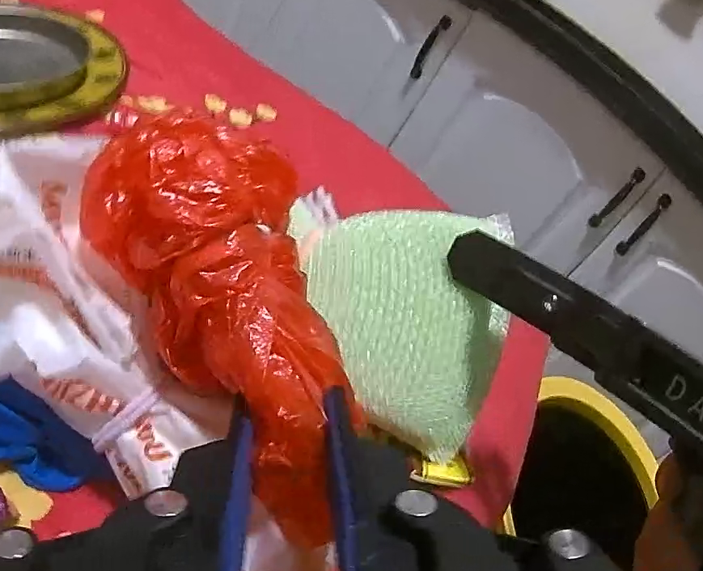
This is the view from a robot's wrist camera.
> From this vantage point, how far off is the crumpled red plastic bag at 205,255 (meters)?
Roughly 0.116 m from the viewpoint.
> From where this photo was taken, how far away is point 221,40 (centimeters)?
About 41.5 cm.
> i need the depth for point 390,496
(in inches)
About 3.2 in from the camera.
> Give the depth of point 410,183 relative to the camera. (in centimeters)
Approximately 40.0 cm.
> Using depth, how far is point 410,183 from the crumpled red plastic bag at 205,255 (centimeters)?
Estimated: 30.5 cm.
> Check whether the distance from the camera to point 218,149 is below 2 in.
Nope.
